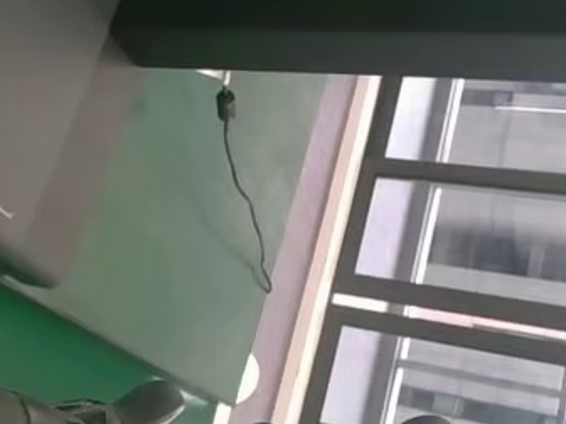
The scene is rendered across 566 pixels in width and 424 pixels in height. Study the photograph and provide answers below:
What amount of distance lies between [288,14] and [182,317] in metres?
0.302

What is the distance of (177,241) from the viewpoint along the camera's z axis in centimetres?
56.8

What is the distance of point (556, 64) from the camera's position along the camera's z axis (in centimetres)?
34.1

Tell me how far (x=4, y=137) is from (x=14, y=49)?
0.043 metres

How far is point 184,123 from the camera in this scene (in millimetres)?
548

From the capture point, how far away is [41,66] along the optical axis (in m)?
0.370

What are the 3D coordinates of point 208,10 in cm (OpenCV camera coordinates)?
(-4.1, -10.8, 39.7)

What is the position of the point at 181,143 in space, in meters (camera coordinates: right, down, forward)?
(-0.077, -0.051, 0.549)

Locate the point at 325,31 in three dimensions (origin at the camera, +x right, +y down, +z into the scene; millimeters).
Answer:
(21, -89, 367)

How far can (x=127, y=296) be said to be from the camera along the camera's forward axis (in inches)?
20.46

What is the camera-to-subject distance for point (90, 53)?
40.3 centimetres

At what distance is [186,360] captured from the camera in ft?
2.047

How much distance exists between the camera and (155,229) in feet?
1.762

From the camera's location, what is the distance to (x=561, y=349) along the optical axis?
2.746 meters
